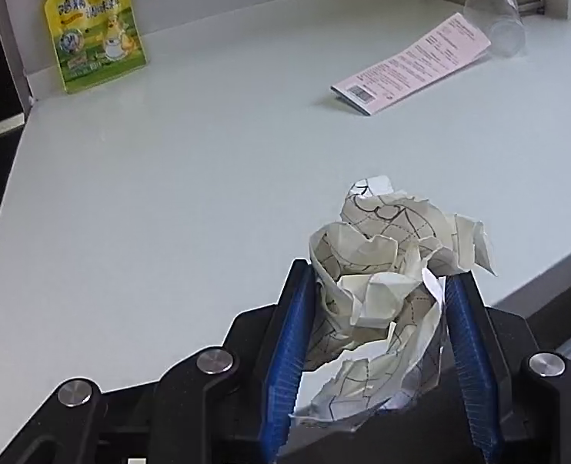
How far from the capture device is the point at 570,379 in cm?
6.6

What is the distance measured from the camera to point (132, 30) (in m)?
0.594

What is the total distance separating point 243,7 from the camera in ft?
2.148

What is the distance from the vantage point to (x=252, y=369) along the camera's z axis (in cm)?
8.4

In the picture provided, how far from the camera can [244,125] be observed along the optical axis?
422mm

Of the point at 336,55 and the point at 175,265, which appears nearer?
the point at 175,265

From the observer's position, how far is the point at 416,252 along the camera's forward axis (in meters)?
0.110

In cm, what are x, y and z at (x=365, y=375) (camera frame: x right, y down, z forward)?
(1.7, 3.4, 10.5)

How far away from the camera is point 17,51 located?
561 millimetres

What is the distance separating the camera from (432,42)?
448mm

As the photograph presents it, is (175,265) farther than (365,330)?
Yes

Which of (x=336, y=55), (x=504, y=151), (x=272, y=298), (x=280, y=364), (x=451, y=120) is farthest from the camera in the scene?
(x=336, y=55)

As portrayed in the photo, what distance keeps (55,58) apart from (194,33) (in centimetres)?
21.0

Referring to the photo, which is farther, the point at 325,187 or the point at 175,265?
the point at 325,187

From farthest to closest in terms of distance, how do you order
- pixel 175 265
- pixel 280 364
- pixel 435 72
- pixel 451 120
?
pixel 435 72, pixel 451 120, pixel 175 265, pixel 280 364

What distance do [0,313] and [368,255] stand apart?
0.274m

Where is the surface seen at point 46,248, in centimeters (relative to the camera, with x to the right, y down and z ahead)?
(-18.0, 1.9, 32.2)

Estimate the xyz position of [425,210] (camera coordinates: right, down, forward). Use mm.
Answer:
(37, -5, 120)

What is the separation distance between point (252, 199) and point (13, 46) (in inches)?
18.66

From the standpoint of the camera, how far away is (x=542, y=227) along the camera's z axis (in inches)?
9.91

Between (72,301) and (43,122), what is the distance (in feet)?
1.146

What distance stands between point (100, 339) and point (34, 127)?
0.393 m

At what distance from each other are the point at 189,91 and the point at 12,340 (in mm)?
349
